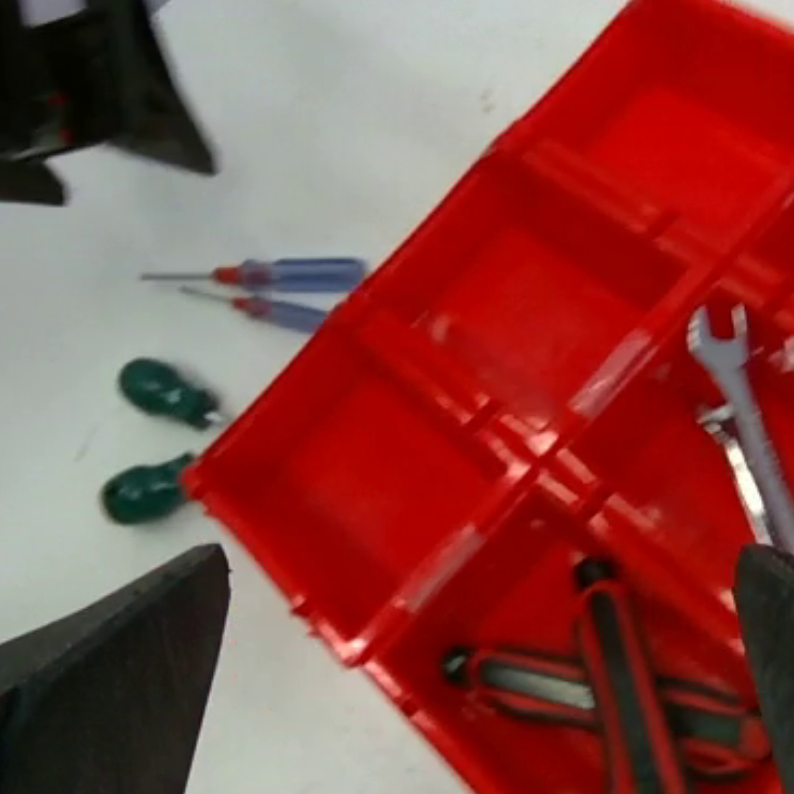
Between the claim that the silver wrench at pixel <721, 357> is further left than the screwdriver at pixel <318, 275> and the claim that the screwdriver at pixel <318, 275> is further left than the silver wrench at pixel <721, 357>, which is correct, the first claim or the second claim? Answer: the second claim
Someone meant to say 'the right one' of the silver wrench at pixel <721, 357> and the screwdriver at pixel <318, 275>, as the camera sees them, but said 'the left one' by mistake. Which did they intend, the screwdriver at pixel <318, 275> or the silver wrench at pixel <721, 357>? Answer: the silver wrench
